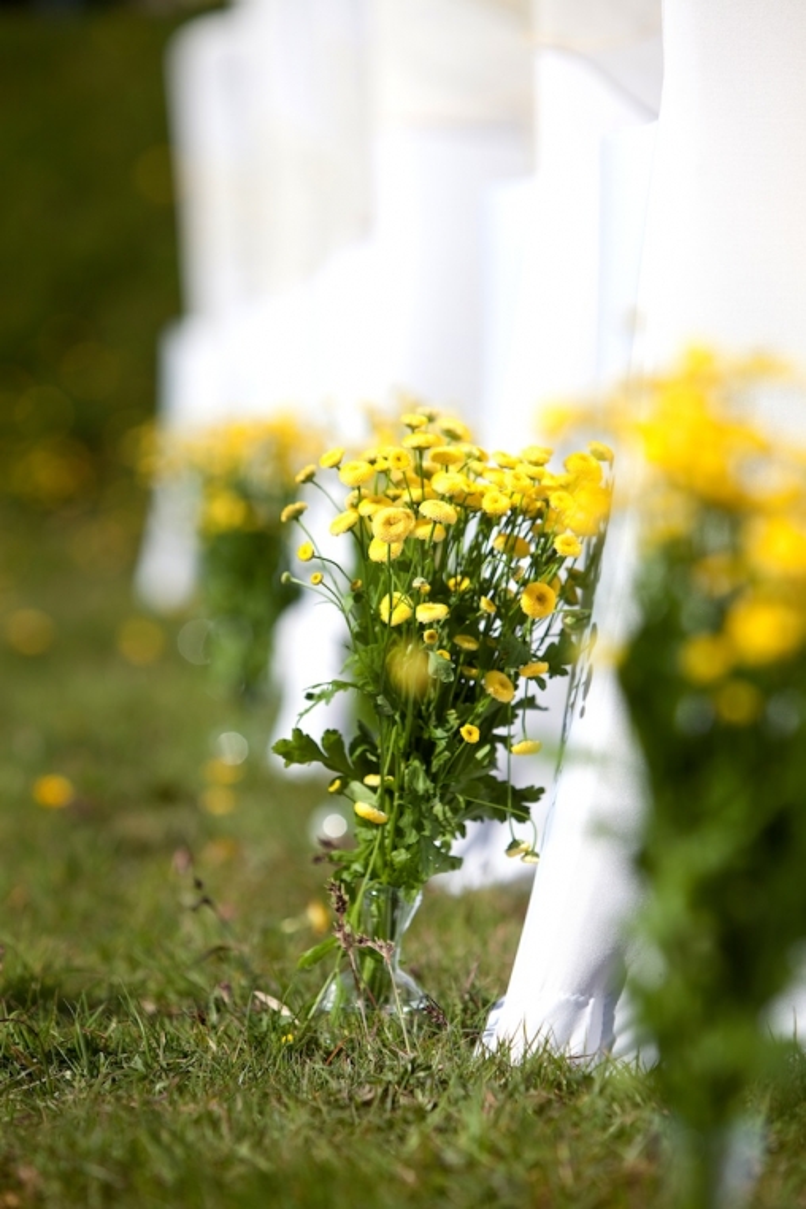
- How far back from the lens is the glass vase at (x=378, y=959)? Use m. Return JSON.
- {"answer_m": 1.46}
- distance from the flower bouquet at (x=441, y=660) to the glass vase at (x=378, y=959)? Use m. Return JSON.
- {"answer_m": 0.28}
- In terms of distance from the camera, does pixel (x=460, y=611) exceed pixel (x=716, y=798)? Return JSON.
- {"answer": true}
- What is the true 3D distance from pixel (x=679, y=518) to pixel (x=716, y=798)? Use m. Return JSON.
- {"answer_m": 0.17}
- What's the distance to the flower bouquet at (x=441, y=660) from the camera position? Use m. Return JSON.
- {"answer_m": 1.34}
